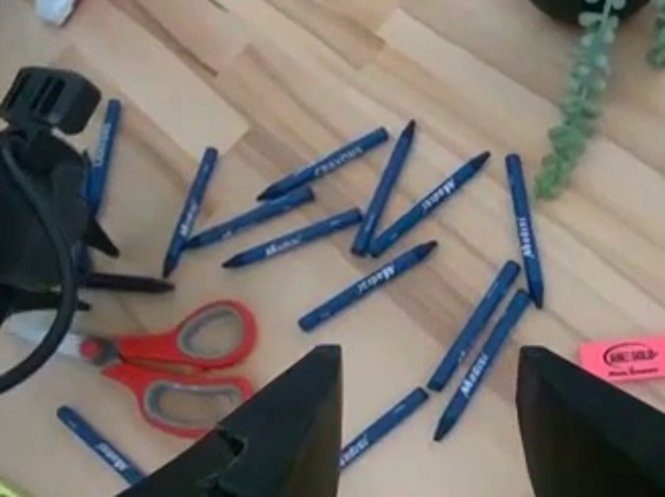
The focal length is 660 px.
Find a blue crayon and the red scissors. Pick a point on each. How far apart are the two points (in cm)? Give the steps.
Blue crayon: pixel (417, 253), depth: about 35.8 cm
Red scissors: pixel (162, 364), depth: about 37.7 cm
Gap across the image: about 15.9 cm
Depth gap = 37.7 - 35.8 = 1.9 cm
Distance = sqrt(gap across the image^2 + depth gap^2) = sqrt(15.9^2 + 1.9^2) = 16.0 cm
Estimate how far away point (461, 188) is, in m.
0.37
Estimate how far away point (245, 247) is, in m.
0.39
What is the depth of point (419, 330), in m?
0.35
